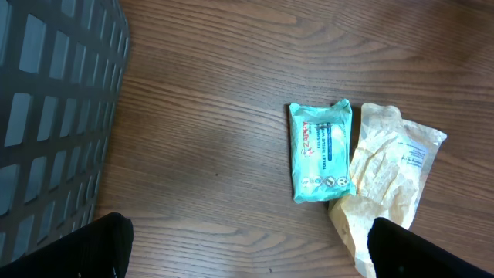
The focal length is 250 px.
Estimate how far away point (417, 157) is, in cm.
30.3
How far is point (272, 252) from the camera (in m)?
0.343
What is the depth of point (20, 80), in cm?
11.5
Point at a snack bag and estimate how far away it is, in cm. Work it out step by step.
Pixel: (398, 146)
Opposite edges: (351, 253), (404, 120)
Size in the image = sqrt((404 - 351)^2 + (253 - 120)^2) = 143 px
Actual size ≈ 18.4 cm
Distance from the camera = focal length * actual size / size in the image = 250 * 18.4 / 143 = 32.2 cm
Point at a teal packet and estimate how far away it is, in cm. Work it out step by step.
Pixel: (319, 123)
Opposite edges: (320, 107), (324, 200)
Size in the image = sqrt((324 - 320)^2 + (200 - 107)^2) = 93 px
Actual size ≈ 12.0 cm
Distance from the camera = focal length * actual size / size in the image = 250 * 12.0 / 93 = 32.3 cm
